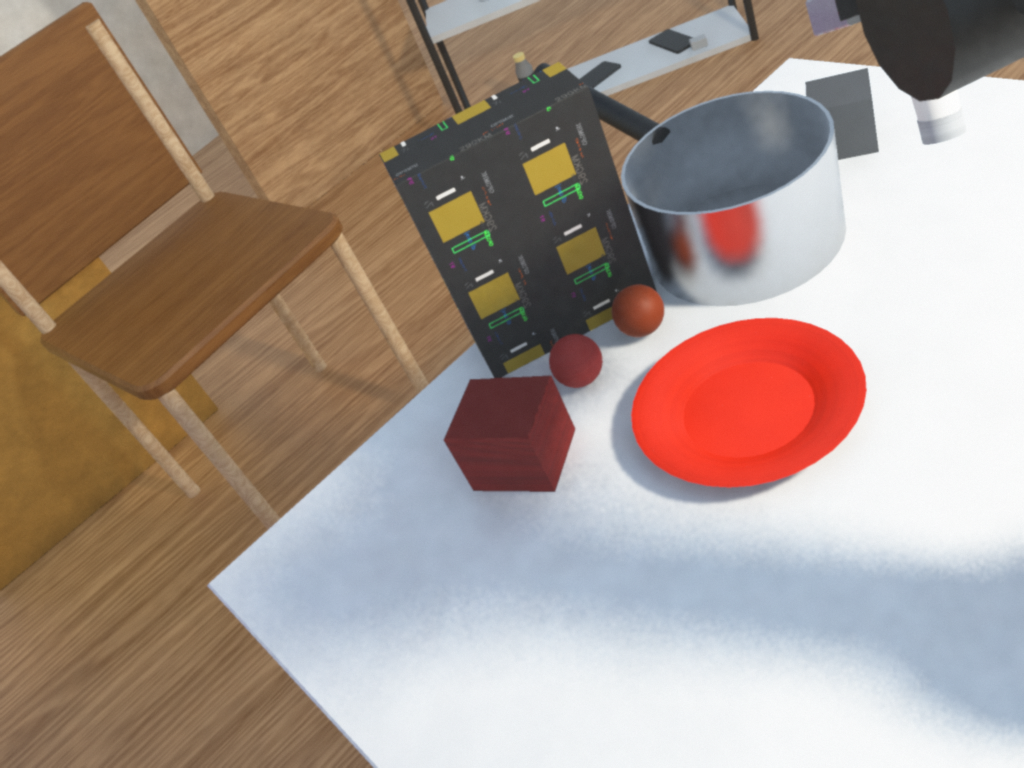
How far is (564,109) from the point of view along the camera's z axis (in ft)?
2.313

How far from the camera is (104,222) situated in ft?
5.651

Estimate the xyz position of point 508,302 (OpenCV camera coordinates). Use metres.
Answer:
(-0.003, -0.066, 0.783)

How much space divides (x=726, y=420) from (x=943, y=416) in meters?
0.142

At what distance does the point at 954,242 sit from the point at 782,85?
328 millimetres

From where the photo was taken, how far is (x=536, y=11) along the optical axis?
3176 millimetres

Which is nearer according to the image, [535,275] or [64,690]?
[535,275]

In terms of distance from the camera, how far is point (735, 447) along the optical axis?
67.4 centimetres

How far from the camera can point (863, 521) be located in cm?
60.0

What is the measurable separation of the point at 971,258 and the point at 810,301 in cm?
12.0

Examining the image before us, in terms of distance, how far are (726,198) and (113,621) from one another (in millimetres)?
1436

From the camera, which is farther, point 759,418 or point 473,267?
point 473,267

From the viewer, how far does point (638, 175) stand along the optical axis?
32.87 inches

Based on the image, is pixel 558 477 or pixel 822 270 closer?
pixel 558 477

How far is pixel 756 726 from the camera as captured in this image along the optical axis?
53.3cm

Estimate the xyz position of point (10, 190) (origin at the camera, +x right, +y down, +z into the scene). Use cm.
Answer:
(-82.6, -31.9, 159.8)

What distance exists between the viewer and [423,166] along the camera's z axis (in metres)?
0.703
